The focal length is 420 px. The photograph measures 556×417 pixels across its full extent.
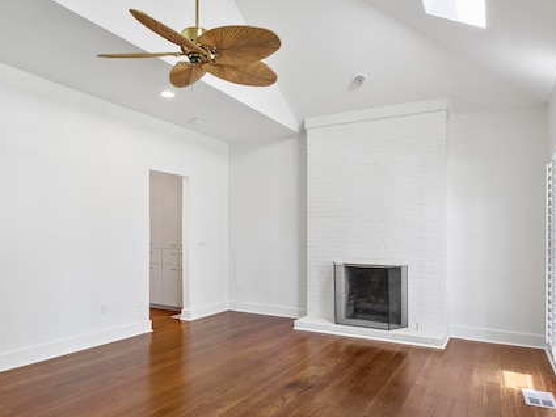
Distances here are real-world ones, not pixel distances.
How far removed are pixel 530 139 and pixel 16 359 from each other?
6.09 meters

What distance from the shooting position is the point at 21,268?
3.95 m

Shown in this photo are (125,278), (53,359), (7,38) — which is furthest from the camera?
(125,278)

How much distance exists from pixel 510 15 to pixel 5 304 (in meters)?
4.95

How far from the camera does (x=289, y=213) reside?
21.7ft

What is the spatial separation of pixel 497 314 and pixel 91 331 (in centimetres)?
487

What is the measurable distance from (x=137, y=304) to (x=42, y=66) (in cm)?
292

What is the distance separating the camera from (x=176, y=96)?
15.5 feet

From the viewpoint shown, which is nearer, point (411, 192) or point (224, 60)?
point (224, 60)

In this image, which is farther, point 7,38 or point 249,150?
point 249,150

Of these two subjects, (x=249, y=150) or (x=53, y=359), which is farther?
(x=249, y=150)

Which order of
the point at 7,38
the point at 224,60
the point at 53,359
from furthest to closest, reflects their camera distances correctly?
the point at 53,359
the point at 7,38
the point at 224,60

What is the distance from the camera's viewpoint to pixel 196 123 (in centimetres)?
592

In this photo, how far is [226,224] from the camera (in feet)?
23.2

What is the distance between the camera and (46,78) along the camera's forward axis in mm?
4236

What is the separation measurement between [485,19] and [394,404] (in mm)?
3176

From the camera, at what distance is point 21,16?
3028 mm

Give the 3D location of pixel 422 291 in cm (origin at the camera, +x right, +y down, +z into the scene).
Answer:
(182, 106, 530)

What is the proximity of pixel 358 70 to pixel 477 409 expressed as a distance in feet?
12.7

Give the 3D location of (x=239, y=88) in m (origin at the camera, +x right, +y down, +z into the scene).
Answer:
(-0.46, -1.37, 4.89)

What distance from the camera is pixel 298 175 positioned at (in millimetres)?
6582

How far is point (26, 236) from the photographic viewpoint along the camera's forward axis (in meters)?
4.03

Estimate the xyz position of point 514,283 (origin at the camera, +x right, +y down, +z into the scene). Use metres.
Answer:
(2.84, 0.92, 5.12)
